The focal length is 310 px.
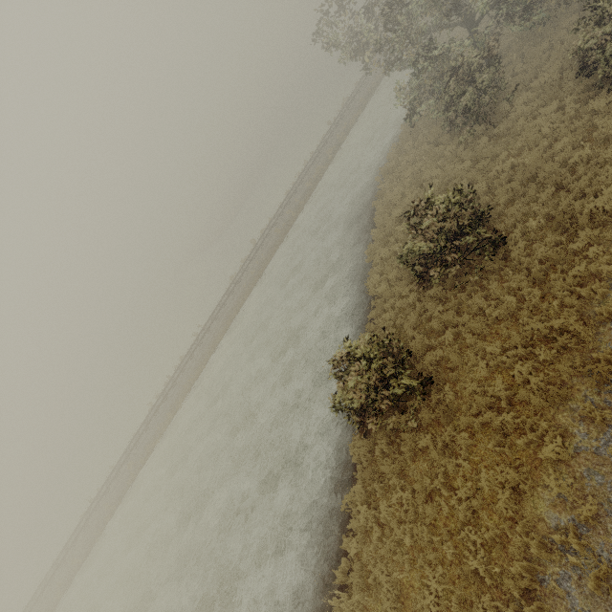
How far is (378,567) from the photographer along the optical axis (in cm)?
791

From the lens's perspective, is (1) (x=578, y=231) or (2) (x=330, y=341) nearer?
(1) (x=578, y=231)

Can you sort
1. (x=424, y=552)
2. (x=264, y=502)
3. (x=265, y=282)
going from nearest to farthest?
(x=424, y=552), (x=264, y=502), (x=265, y=282)

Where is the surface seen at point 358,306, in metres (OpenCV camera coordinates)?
(2.58, 0.02, 15.13)

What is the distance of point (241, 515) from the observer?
1356 centimetres

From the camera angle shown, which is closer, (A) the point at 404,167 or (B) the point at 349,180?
(A) the point at 404,167

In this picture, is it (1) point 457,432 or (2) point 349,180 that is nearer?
(1) point 457,432

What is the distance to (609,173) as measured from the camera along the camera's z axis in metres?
8.77

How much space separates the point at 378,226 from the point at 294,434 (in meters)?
11.8

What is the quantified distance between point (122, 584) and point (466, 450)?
22.4 m

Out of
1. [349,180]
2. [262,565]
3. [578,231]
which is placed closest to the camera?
[578,231]

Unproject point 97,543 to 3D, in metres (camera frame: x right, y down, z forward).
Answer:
(-16.21, 18.43, 23.73)

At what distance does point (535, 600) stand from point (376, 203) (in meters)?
17.3

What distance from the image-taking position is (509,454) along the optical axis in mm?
7227

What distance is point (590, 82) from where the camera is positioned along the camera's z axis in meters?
11.0

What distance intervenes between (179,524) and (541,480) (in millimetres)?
18013

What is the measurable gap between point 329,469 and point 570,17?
870 inches

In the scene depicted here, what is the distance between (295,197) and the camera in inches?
1266

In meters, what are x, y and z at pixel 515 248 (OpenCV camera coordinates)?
(7.03, -1.94, 10.25)

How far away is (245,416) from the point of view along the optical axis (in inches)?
703

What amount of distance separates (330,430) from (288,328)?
8.50 metres
